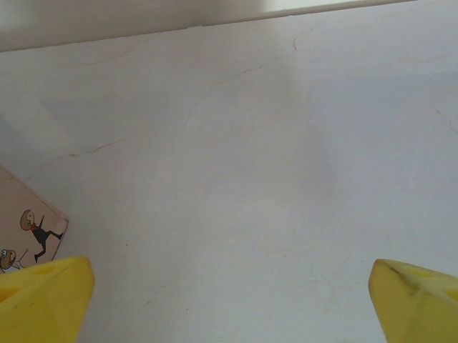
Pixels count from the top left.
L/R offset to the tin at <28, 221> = 13 cm to the left.
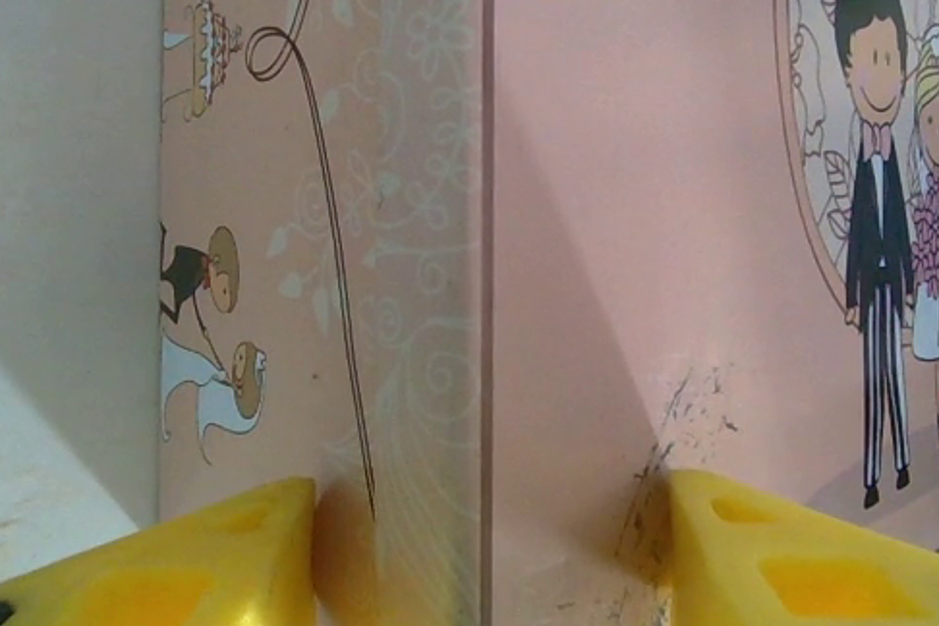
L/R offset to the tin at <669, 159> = 2 cm to the right.
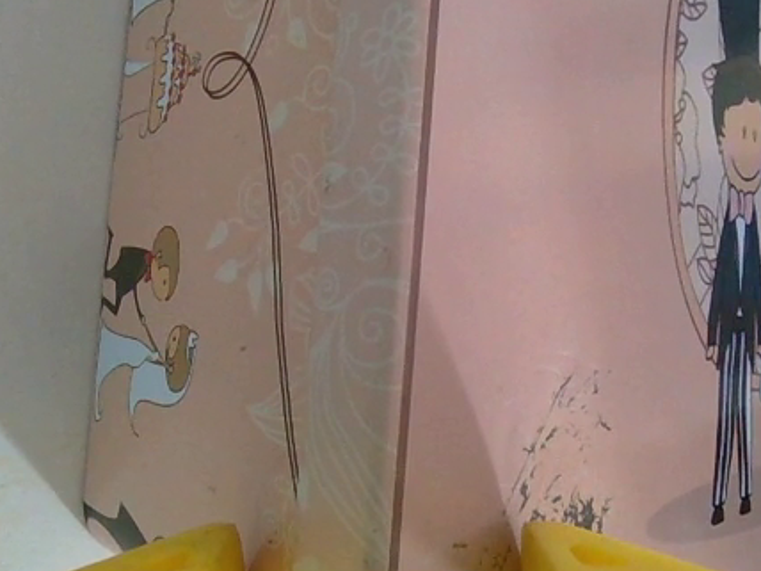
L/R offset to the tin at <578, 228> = 3 cm to the right.
